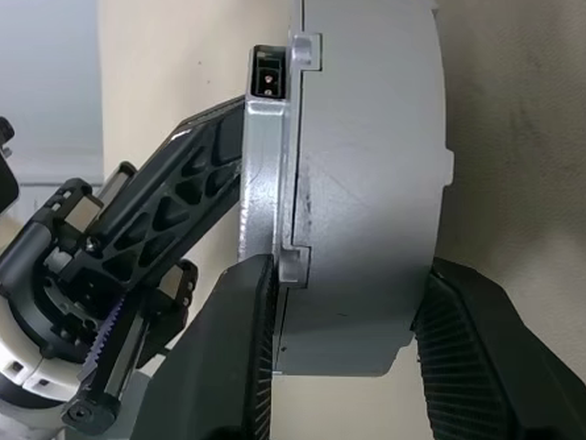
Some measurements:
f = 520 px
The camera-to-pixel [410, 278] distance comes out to 3.4 inches.
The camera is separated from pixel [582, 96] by 3.9 inches.
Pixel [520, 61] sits 4.4 inches from the camera.
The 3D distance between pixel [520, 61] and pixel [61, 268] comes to 5.3 inches.
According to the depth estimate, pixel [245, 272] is 3.2 inches from the camera.
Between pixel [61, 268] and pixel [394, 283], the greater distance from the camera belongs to pixel [61, 268].
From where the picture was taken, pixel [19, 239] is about 5.9 inches away.
